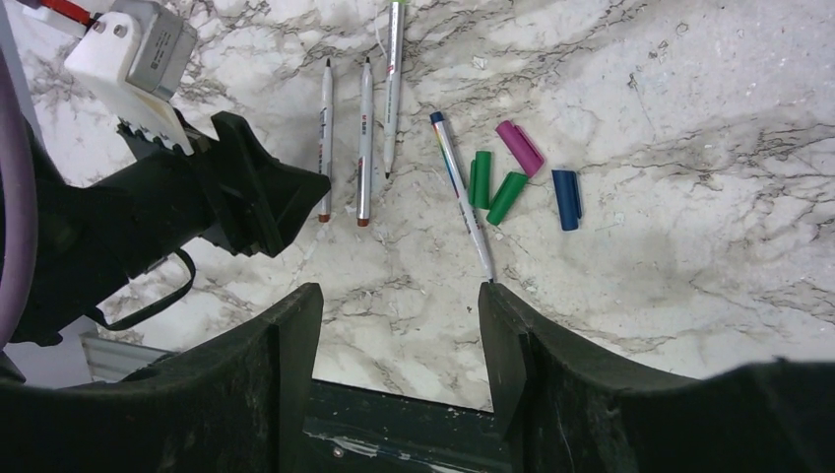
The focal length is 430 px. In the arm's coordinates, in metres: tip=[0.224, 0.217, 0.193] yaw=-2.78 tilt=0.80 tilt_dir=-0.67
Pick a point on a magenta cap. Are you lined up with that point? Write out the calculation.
Magenta cap: pixel (511, 133)
Spot straight below the gripper: (526, 216)
Gap right in the image ~ -0.010 m
Gap up in the image ~ 0.057 m
Image right, in the arm's axes = (cos(yaw), sin(yaw)) = (cos(-2.78), sin(-2.78)) = (-0.935, -0.354)
Image up, in the arm's axes = (-sin(yaw), cos(yaw)) = (0.354, -0.935)
Move = gap right * image right + gap up * image up = -0.010 * (-0.935, -0.354) + 0.057 * (0.354, -0.935) = (0.030, -0.050) m
Target = tip + move = (0.224, 0.217) + (0.030, -0.050) = (0.254, 0.167) m
Length of the move = sqrt(0.030**2 + (-0.050)**2) = 0.058 m
Lined up (within 0.02 m)? 0.058 >= 0.02, so no
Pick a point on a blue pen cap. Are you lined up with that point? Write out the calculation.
Blue pen cap: pixel (566, 187)
Spot straight below the gripper: (526, 216)
Gap right in the image ~ 0.028 m
Gap up in the image ~ 0.023 m
Image right, in the arm's axes = (cos(yaw), sin(yaw)) = (cos(-2.78), sin(-2.78)) = (-0.935, -0.354)
Image up, in the arm's axes = (-sin(yaw), cos(yaw)) = (0.354, -0.935)
Move = gap right * image right + gap up * image up = 0.028 * (-0.935, -0.354) + 0.023 * (0.354, -0.935) = (-0.018, -0.031) m
Target = tip + move = (0.224, 0.217) + (-0.018, -0.031) = (0.206, 0.186) m
Length of the move = sqrt((-0.018)**2 + (-0.031)**2) = 0.036 m
Lined up (within 0.02 m)? 0.036 >= 0.02, so no
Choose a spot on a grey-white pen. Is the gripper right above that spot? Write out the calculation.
Grey-white pen: pixel (366, 88)
Spot straight below the gripper: (526, 216)
Gap right in the image ~ -0.125 m
Gap up in the image ~ 0.094 m
Image right, in the arm's axes = (cos(yaw), sin(yaw)) = (cos(-2.78), sin(-2.78)) = (-0.935, -0.354)
Image up, in the arm's axes = (-sin(yaw), cos(yaw)) = (0.354, -0.935)
Move = gap right * image right + gap up * image up = -0.125 * (-0.935, -0.354) + 0.094 * (0.354, -0.935) = (0.150, -0.044) m
Target = tip + move = (0.224, 0.217) + (0.150, -0.044) = (0.374, 0.173) m
Length of the move = sqrt(0.150**2 + (-0.044)**2) = 0.156 m
Lined up (within 0.02 m)? 0.156 >= 0.02, so no
